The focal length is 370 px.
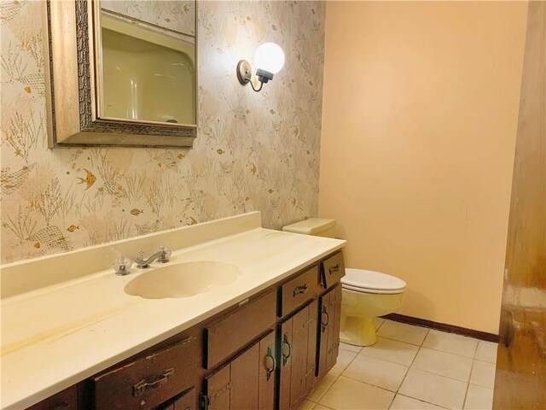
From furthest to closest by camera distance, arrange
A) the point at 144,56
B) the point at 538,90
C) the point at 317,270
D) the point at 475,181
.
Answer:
the point at 475,181
the point at 317,270
the point at 144,56
the point at 538,90

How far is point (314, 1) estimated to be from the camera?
8.35 ft

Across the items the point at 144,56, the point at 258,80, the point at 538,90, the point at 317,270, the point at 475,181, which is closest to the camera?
the point at 538,90

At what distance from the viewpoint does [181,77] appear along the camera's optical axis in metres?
1.50

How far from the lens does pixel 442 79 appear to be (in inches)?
94.3

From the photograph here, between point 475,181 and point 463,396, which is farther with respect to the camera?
point 475,181

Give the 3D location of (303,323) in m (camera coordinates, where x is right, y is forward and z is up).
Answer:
(0.13, 1.57, -0.50)

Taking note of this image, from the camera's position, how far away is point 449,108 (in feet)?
7.87

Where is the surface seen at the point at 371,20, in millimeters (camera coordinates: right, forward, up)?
(686, 2572, 1279)

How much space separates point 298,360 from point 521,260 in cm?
115

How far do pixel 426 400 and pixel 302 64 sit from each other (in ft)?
6.85

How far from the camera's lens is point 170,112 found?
4.77 ft

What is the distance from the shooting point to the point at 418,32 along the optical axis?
2432mm

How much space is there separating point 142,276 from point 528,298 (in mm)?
1091

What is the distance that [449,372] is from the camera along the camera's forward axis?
6.88 feet

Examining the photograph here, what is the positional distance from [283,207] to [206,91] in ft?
3.10

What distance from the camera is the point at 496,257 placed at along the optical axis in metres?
2.36

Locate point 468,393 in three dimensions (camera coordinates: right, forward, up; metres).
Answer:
(1.01, 1.92, -0.97)

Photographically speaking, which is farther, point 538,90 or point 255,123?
point 255,123

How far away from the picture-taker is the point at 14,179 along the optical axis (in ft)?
3.38

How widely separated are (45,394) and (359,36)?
2.70 meters

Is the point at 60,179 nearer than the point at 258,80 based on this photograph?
Yes

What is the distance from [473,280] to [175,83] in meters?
2.20
